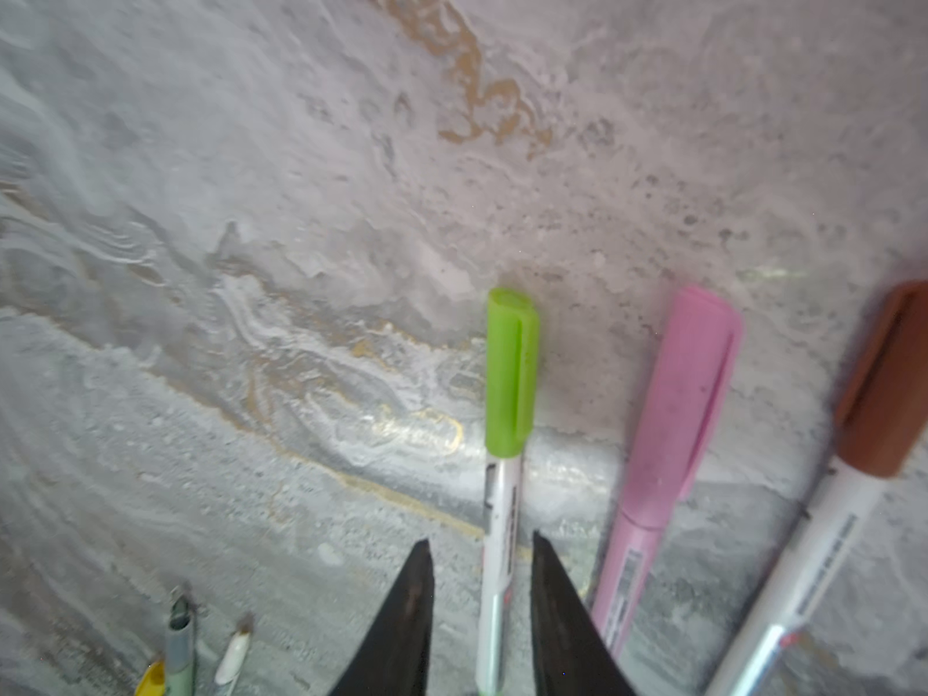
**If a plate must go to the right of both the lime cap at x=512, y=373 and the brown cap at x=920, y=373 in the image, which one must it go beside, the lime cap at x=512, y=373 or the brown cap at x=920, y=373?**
the brown cap

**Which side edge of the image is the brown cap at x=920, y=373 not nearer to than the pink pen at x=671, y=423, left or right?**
left

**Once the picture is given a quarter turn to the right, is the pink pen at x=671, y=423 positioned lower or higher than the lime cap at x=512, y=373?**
lower

